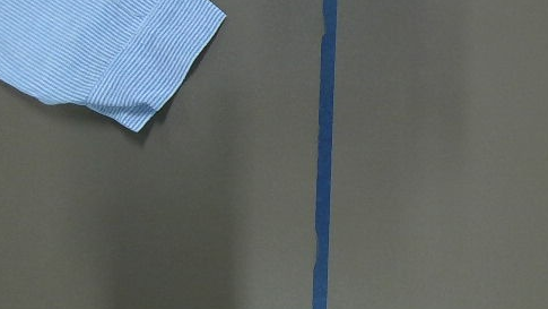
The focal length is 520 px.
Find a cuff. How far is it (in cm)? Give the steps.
Location: (149, 70)
Edges: (130, 40), (183, 79)
Span in the image = sqrt((183 - 130)**2 + (79 - 40)**2) = 66 px
Physical span ~ 4.4 cm
Distance = focal length * physical span / span in the image = 520 * 4.4 / 66 = 34.7 cm
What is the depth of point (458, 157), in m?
0.361
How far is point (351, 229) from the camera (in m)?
0.360
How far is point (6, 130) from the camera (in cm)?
35.6
